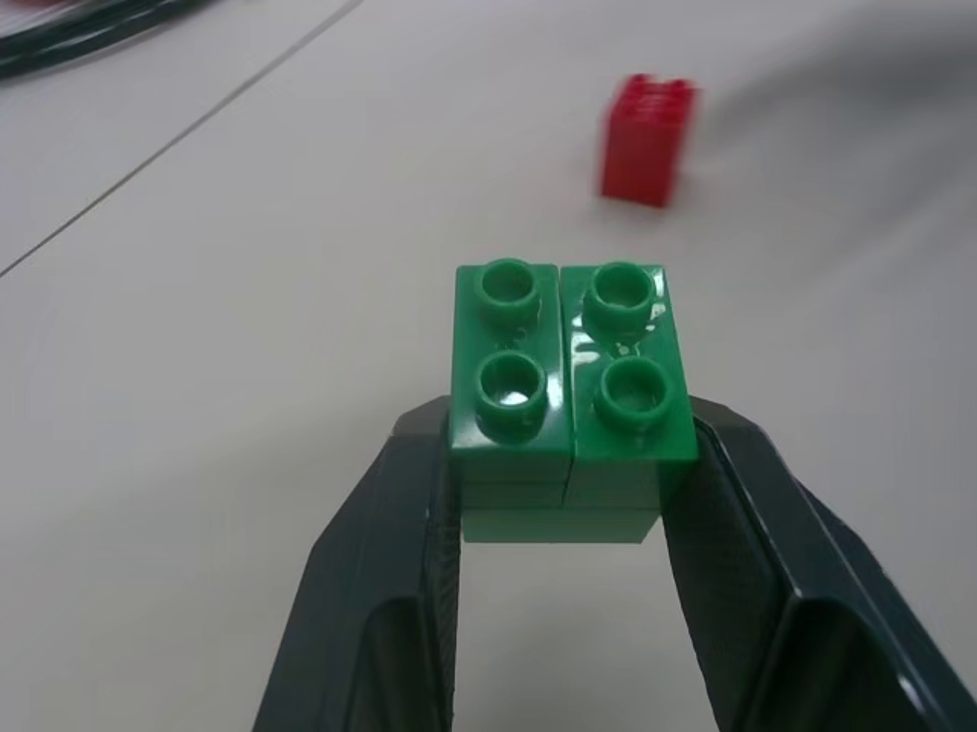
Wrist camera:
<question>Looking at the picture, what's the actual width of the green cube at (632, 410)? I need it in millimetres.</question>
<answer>about 16 millimetres</answer>
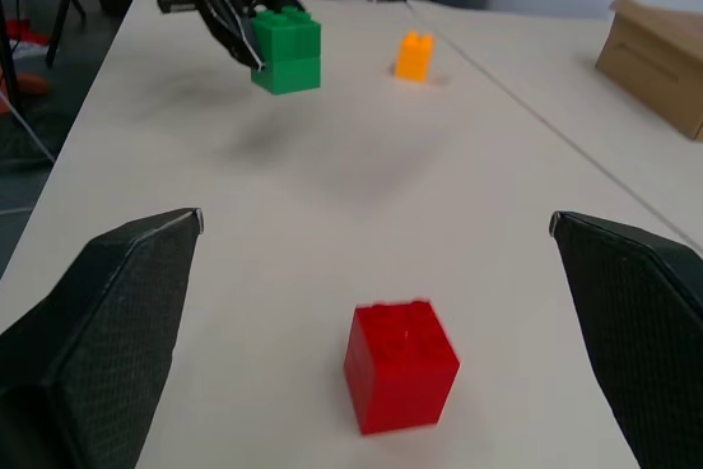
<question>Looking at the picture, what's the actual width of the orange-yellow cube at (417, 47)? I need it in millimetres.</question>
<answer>about 31 millimetres</answer>
